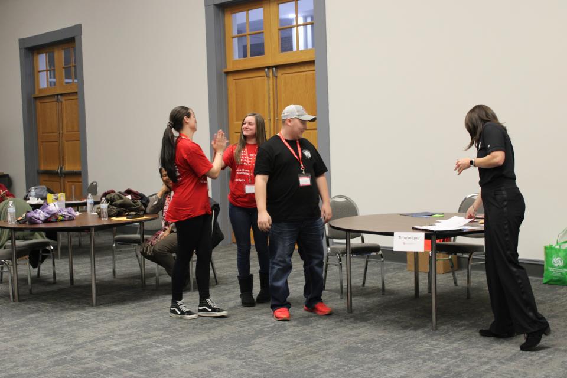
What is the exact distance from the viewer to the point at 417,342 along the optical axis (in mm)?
3977

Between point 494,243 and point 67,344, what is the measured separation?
2.62m

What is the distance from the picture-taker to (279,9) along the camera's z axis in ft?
25.6

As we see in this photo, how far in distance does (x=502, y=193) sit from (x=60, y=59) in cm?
887

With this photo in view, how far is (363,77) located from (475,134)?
3109mm

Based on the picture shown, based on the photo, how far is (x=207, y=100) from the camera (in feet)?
27.8

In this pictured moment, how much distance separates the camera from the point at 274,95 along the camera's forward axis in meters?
7.94

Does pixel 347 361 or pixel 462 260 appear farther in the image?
pixel 462 260

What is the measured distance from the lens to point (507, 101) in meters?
5.97

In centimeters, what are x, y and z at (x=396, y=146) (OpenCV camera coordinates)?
(112, -42, 675)

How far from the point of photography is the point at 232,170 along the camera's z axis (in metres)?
5.16

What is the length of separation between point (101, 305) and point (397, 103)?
11.1 feet

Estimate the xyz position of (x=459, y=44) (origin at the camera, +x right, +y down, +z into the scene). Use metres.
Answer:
(1.60, -1.32, 6.23)

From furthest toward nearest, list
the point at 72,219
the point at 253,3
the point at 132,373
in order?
the point at 253,3
the point at 72,219
the point at 132,373

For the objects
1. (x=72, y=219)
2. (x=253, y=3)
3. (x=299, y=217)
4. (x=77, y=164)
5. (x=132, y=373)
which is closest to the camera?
(x=132, y=373)

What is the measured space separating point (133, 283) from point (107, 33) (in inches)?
194

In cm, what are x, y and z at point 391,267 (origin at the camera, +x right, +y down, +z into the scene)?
(104, 76, 659)

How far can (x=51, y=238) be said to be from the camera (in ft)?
23.9

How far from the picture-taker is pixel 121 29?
9.62 m

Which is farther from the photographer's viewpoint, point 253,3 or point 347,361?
point 253,3

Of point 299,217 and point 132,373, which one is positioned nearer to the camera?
point 132,373

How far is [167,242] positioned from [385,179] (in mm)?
2448

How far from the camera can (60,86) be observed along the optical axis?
11023mm
